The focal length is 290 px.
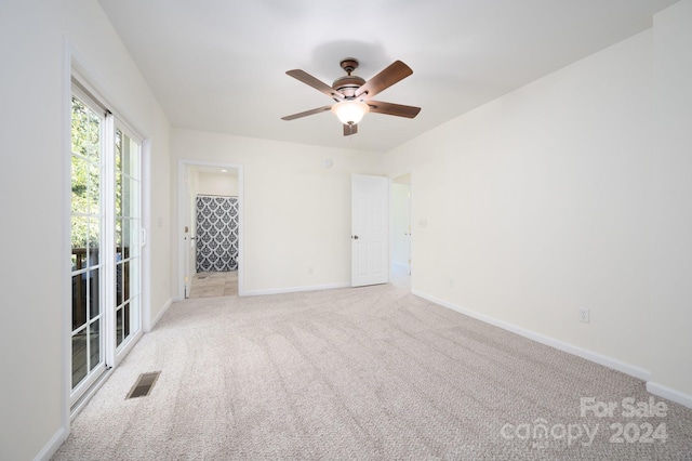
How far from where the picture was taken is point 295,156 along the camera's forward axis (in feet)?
16.1

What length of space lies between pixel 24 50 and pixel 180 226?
3.31m

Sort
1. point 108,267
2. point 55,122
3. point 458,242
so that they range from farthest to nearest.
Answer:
point 458,242
point 108,267
point 55,122

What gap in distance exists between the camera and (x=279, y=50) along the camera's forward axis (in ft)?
7.74

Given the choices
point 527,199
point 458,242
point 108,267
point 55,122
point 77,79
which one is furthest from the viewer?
point 458,242

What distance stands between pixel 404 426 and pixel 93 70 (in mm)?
2779

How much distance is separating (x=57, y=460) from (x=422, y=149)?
15.2 ft

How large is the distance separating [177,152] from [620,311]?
5.30m

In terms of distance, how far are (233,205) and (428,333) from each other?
6.11m

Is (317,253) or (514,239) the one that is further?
(317,253)

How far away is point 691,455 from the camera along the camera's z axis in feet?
4.59

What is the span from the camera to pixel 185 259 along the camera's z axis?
4.40 metres

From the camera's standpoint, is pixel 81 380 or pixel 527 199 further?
pixel 527 199

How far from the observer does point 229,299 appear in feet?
14.3

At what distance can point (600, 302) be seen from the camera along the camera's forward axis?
2361 mm

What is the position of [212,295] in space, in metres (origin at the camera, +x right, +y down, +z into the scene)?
(-2.14, 1.05, 4.65)

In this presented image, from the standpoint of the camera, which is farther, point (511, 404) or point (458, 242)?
point (458, 242)

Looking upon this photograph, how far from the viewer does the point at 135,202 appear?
9.25 ft

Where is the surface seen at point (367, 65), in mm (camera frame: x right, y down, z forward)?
(188, -1467, 2578)

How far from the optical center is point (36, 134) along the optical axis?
1.26 metres

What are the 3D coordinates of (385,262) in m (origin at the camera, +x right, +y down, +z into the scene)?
(0.75, 0.61, 5.51)

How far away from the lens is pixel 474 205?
3537 mm

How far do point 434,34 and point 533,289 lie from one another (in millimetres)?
2474
